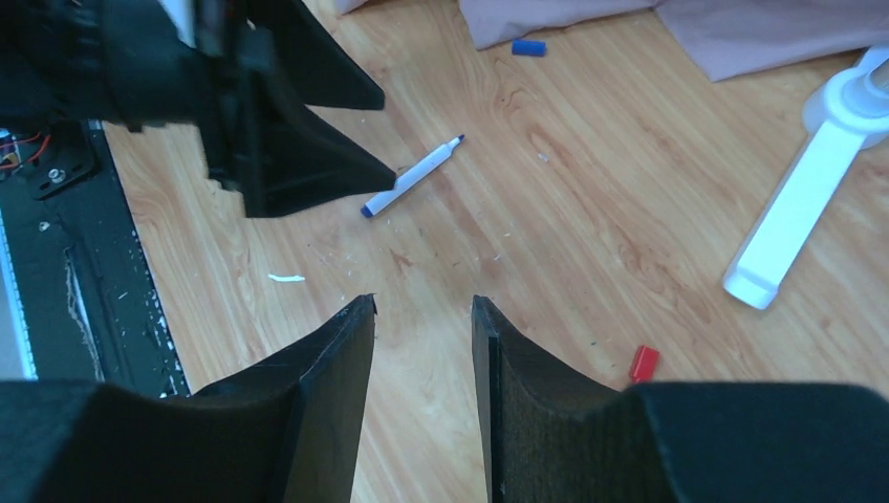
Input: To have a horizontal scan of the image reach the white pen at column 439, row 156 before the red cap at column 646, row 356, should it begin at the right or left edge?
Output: left
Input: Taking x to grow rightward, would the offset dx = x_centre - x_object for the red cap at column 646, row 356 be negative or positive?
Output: negative
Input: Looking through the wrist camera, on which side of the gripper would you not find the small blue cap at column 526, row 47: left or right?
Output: left
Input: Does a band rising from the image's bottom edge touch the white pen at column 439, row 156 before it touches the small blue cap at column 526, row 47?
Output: yes
